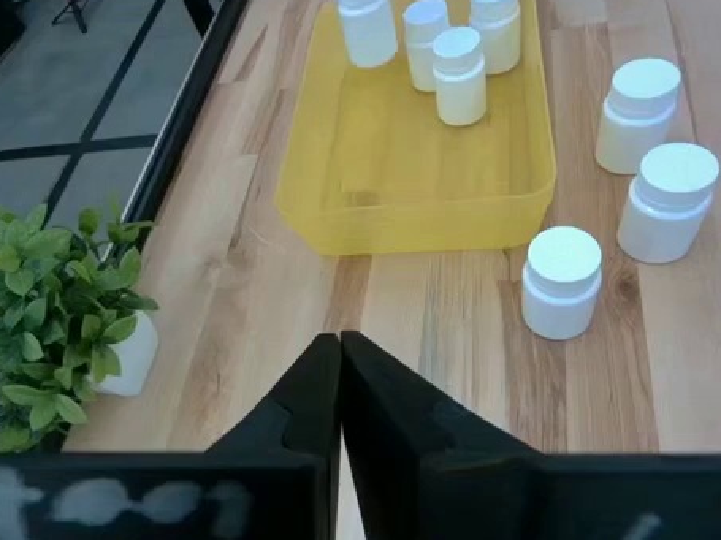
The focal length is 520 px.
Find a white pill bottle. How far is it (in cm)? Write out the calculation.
Location: (373, 49)
Edge pixels: (340, 24), (392, 14)
Apparent span = √((392 - 340)² + (24 - 14)²) = 53 px
Physical span ≈ 4.1 cm
Distance from the camera = focal length · physical span / apparent span = 520 · 4.1 / 53 = 40.2 cm
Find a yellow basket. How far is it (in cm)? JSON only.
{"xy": [400, 182], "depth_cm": 42.6}
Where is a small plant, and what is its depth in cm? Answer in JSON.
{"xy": [56, 301], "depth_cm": 32.2}
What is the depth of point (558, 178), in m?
0.378
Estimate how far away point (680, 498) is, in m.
0.034
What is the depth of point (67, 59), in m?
2.497
